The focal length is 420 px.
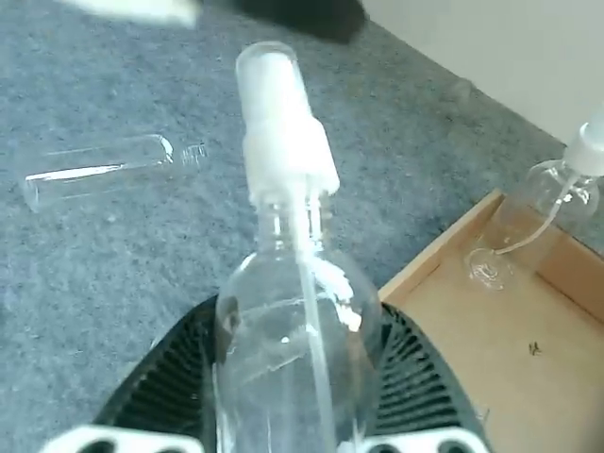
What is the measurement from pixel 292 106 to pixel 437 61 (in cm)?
42.7

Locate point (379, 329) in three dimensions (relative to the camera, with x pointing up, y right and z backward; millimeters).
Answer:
(-25, 16, -102)

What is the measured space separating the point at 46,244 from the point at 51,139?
0.10 metres

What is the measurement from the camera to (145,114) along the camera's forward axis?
1.109 feet

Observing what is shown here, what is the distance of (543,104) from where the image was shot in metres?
0.42

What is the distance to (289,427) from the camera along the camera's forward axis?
0.09 m

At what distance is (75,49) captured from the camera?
0.38 metres

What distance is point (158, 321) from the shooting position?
0.23 metres

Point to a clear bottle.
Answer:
(288, 302)

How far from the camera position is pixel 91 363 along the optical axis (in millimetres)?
214

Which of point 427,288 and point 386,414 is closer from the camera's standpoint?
point 386,414

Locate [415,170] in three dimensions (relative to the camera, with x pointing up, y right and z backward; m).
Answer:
(0.047, 0.085, -0.353)

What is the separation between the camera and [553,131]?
42.1 centimetres

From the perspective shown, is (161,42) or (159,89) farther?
(161,42)

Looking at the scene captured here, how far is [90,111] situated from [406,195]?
252 millimetres

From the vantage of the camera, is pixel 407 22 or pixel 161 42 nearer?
pixel 161 42

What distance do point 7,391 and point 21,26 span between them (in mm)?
341

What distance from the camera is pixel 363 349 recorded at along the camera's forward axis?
0.10 meters
